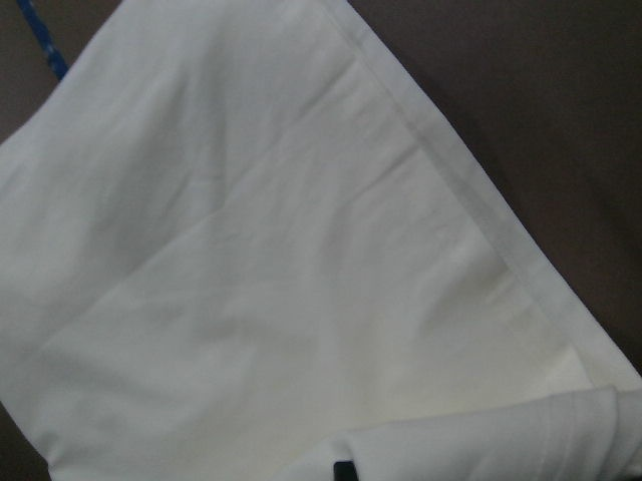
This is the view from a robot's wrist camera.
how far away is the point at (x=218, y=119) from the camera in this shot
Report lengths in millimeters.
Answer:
253
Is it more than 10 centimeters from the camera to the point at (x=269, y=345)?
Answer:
Yep.
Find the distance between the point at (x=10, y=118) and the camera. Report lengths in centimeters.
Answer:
29.4
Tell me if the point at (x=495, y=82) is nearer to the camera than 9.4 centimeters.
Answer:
Nope.
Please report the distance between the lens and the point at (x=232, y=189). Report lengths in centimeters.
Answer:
25.3
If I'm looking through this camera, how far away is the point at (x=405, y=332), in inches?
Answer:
9.3
